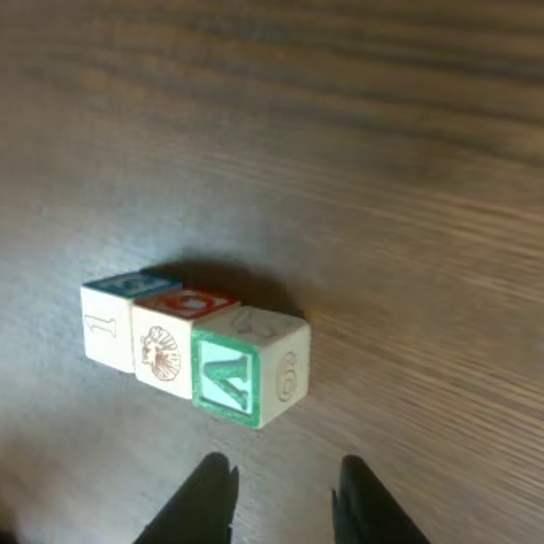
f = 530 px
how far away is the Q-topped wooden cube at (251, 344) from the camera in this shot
16.4 centimetres
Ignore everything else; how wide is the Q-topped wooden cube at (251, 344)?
4.1 centimetres
